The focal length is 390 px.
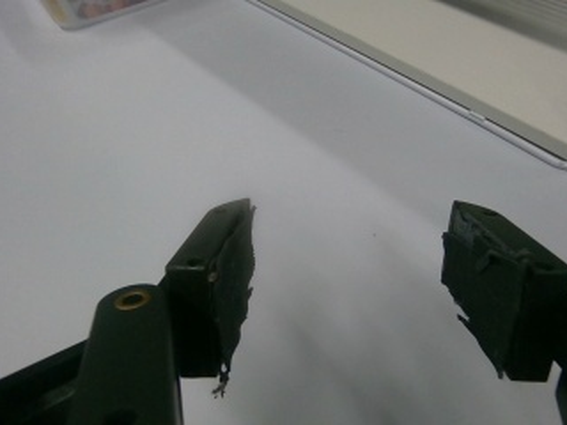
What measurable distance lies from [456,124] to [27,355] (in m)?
0.245

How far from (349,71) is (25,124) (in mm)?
211

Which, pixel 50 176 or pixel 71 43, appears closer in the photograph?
pixel 50 176

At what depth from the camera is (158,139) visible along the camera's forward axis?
0.776 ft

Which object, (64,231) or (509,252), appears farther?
(64,231)

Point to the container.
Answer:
(91, 9)

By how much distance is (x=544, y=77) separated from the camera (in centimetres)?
22.3

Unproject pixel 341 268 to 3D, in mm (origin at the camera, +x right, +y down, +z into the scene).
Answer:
(27, 26, 177)

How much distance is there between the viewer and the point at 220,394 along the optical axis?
0.491ft

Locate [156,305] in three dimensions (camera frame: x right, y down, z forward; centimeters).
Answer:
(-2.2, 1.6, 6.9)

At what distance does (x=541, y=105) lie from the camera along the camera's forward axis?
21.0cm

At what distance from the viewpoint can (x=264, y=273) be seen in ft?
0.587

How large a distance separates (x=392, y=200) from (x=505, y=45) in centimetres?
14.6

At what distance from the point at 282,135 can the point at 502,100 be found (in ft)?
0.428

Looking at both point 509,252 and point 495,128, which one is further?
point 495,128

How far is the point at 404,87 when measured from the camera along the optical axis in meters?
0.247

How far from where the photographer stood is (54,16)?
12.71 inches

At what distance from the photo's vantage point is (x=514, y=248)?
0.238 ft

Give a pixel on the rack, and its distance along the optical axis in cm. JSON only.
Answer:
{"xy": [504, 71], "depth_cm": 22.8}
